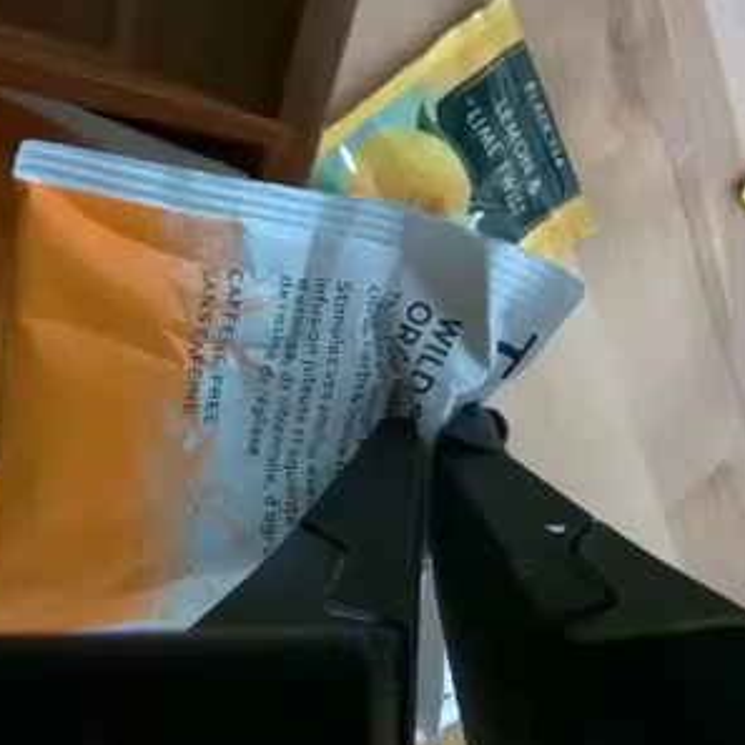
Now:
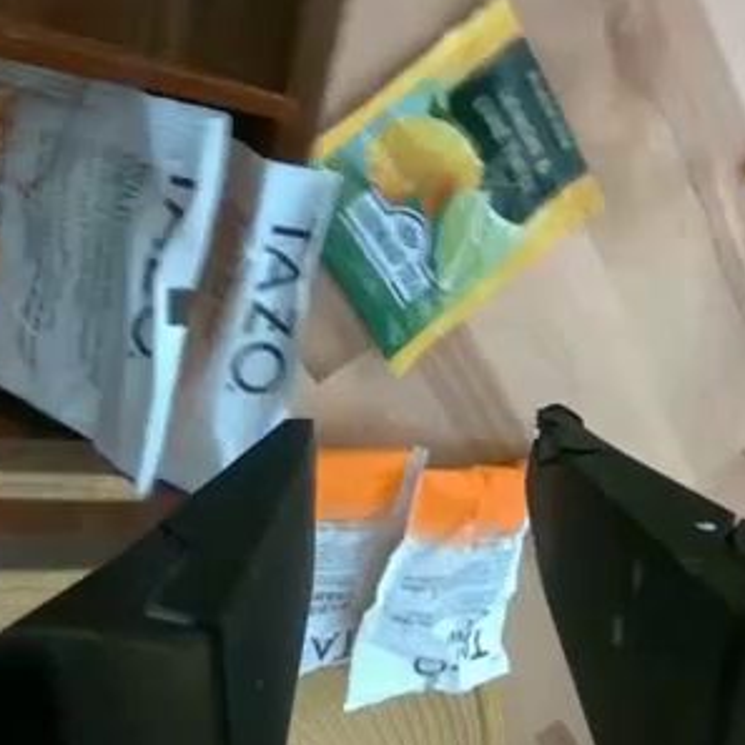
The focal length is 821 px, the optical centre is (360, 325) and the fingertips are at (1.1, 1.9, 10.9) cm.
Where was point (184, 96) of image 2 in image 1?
[139, 119]
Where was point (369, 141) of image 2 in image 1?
[349, 156]
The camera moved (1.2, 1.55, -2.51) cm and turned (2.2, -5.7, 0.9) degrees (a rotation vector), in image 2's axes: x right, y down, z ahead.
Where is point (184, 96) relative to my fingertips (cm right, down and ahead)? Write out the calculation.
Match in image 1: (139, 119)
Lens distortion: small
Without the rotation = (139, 119) rotated by (-2.2, 5.7, -0.9) degrees = (223, 159)
Parallax in y = 159 - 96 = 63 px
Pixels from centre = 159 - 325 = -166 px
Depth = (focal length * move down - pixels from centre * move ahead) / parallax = (821 * 1.55 - (-166) * (-2.51)) / 63 = (1272.55 - 416.66) / 63 = 855.89 / 63 = 13.6 cm
Right of the camera = (x - centre x) * depth / focal length = (184 - 360) * 13.6 / 821 = -2.9 cm
Down from the camera = (y - centre y) * depth / focal length = (96 - 325) * 13.6 / 821 = -3.8 cm
Offset = (right, down, depth) - fingertips = (-2.9, -3.8, 13.6) - (1.1, 1.9, 10.9) = (-4.0, -5.7, 2.7) cm
Is that point where the fingertips would close? no
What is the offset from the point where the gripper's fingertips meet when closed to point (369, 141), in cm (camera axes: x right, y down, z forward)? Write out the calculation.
Match in image 1: (349, 156)
Lens distortion: small
Without the rotation = (349, 156) rotated by (-2.2, 5.7, -0.9) degrees = (428, 188)
Parallax in x = 428 - 369 = 59 px
Pixels from centre = 428 - 360 = 68 px
Depth = (focal length * move right - pixels from centre * move ahead) / parallax = (821 * 1.2 - 68 * (-2.51)) / 59 = (985.2 - (-170.68)) / 59 = 1155.88 / 59 = 19.6 cm
Right of the camera = (x - centre x) * depth / focal length = (369 - 360) * 19.6 / 821 = 0.2 cm
Down from the camera = (y - centre y) * depth / focal length = (141 - 325) * 19.6 / 821 = -4.4 cm
Offset = (right, down, depth) - fingertips = (0.2, -4.4, 19.6) - (1.1, 1.9, 10.9) = (-0.9, -6.3, 8.7) cm
Is that point where the fingertips would close? no
